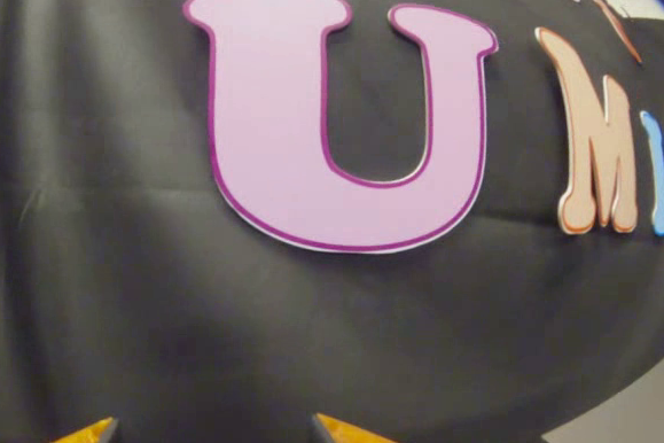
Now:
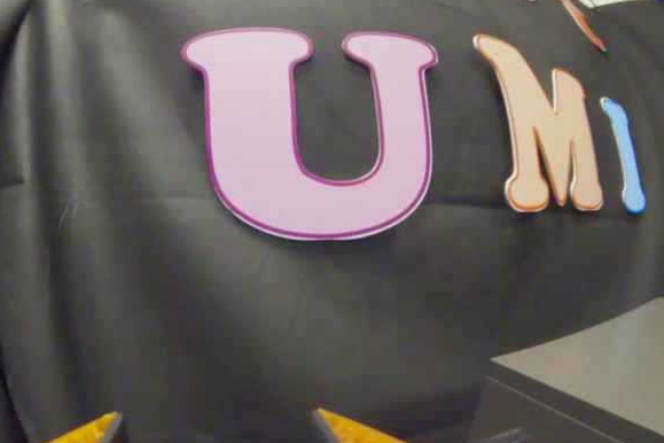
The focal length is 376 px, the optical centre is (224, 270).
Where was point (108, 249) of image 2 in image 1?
[81, 251]
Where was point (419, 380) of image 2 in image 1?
[431, 410]
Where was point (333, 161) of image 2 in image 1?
[368, 156]
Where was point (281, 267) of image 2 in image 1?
[293, 283]
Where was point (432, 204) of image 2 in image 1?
[477, 217]
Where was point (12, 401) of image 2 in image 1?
out of view
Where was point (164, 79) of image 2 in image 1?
[161, 43]
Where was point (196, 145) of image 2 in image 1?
[196, 124]
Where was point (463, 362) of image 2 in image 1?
[482, 391]
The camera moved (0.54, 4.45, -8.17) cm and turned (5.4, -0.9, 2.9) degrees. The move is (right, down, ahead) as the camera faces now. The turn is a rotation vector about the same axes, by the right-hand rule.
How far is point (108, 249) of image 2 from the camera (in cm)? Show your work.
Match in image 1: (81, 251)
Lens distortion: too large to triangulate
Depth: about 40.9 cm
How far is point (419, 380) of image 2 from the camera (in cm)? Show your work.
Match in image 1: (431, 410)
Lens distortion: too large to triangulate
Depth: about 41.9 cm
